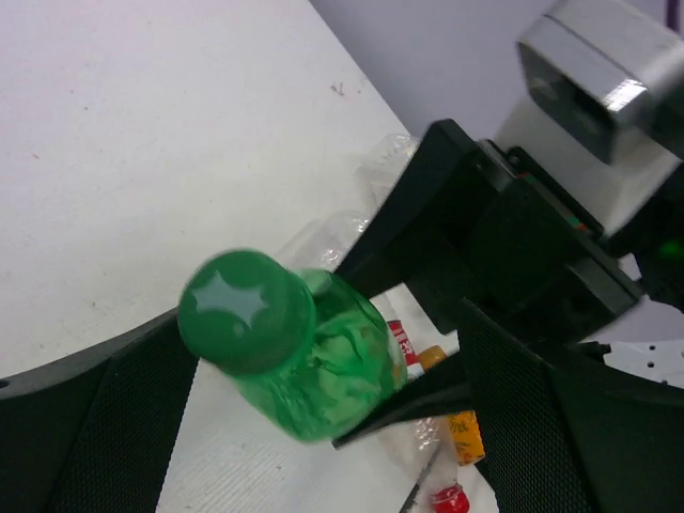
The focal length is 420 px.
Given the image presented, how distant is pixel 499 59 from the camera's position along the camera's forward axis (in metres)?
0.63

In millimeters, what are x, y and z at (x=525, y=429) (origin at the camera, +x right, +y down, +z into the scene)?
(40, 38, 93)

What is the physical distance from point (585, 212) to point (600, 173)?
0.01 m

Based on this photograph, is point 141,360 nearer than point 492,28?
Yes

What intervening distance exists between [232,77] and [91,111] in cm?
18.5

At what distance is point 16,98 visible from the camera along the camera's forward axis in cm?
35.1

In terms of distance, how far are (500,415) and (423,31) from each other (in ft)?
2.33

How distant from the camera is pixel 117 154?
1.252ft

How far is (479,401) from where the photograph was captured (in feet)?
0.39

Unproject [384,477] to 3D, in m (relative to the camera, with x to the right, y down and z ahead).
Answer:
(0.034, 0.207, 0.394)

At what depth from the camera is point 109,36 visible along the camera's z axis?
43.5cm

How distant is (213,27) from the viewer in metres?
0.54

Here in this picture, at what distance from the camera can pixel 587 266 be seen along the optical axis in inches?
5.34

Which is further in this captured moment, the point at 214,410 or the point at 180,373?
the point at 214,410

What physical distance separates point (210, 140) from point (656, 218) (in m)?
0.41

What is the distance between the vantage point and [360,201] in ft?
1.82
